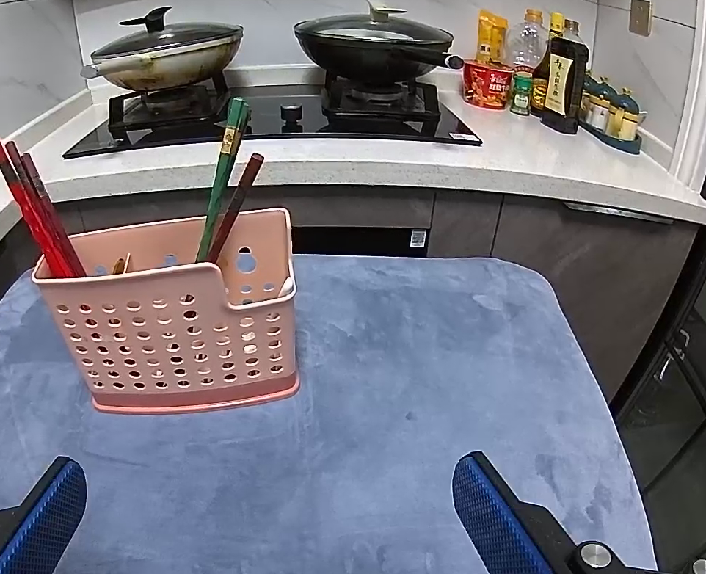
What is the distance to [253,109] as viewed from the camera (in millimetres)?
885

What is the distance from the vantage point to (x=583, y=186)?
2.321 feet

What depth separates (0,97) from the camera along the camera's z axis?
0.66 meters

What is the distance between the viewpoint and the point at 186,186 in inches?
26.04

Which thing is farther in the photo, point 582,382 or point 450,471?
point 582,382

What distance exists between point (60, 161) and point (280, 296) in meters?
0.66

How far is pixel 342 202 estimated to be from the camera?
71.9cm

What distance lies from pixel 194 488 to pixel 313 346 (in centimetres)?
17.6

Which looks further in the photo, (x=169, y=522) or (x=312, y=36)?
(x=312, y=36)

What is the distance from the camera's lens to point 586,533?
11.19 inches

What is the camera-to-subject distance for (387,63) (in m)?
0.78

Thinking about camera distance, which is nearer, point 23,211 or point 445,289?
point 23,211

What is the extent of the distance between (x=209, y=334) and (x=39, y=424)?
19.5 cm

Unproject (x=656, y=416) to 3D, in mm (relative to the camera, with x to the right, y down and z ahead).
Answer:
(1027, 379, 1217)

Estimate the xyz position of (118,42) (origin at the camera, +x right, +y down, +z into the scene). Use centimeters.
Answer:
(-46.3, -53.9, 77.1)

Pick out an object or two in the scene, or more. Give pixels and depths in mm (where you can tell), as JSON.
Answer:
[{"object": "dark red-brown chopstick", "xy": [236, 204]}, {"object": "blue cloth", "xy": [341, 466], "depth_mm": 328}, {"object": "pink perforated utensil holder", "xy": [176, 330], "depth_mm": 303}]

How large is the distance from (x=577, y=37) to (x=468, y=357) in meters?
0.86

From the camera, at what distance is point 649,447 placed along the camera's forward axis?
120.8 cm
